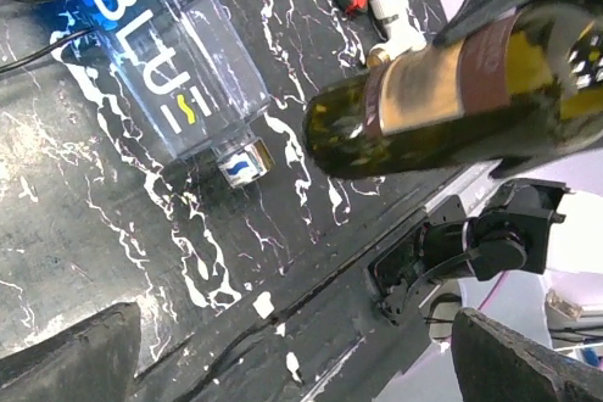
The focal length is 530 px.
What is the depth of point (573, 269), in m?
0.465
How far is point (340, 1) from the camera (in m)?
0.534
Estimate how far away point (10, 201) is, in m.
0.299
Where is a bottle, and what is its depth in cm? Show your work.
Pixel: (514, 96)
Edge pixels: (545, 4), (598, 137)
Span in pixels = √((598 − 545)² + (137 − 4)²) = 143 px
True span ≈ 6.9 cm
Distance = focal length × true span / span in pixels = 530 × 6.9 / 143 = 25.6 cm
